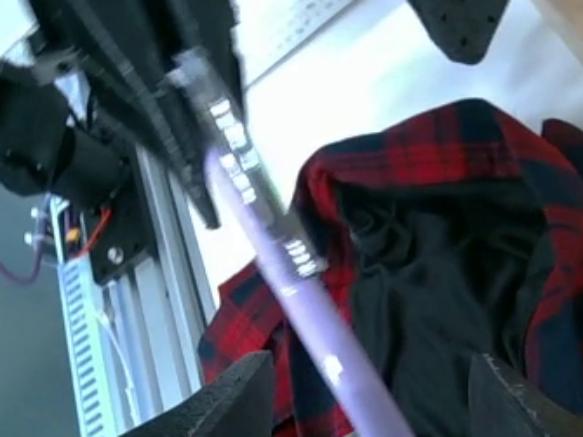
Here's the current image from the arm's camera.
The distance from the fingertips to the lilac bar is 0.03m.
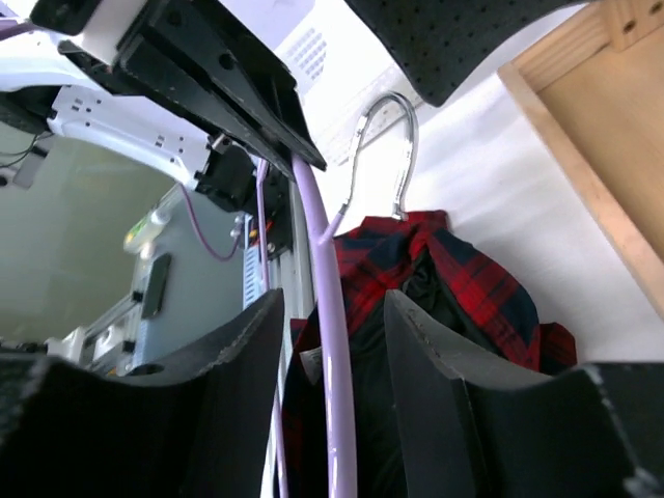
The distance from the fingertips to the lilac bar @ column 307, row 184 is 0.10m.
